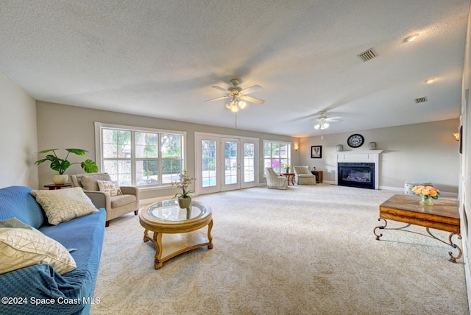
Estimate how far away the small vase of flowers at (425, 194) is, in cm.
241.8
